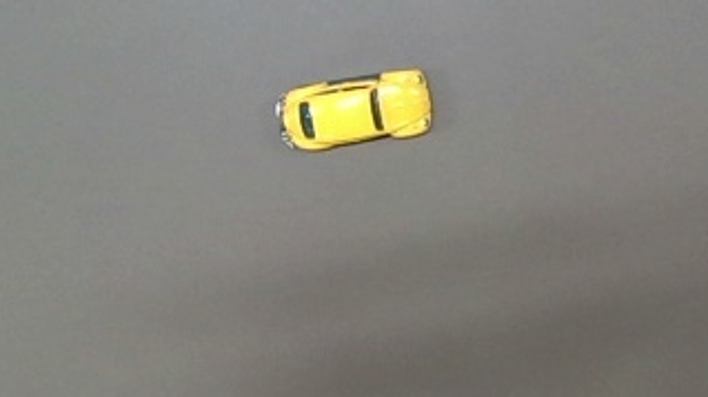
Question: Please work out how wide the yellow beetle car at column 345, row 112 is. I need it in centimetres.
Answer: 4.6 cm

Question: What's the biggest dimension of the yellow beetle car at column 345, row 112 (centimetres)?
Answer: 10.7 cm

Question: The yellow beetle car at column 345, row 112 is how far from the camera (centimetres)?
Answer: 60.2 cm

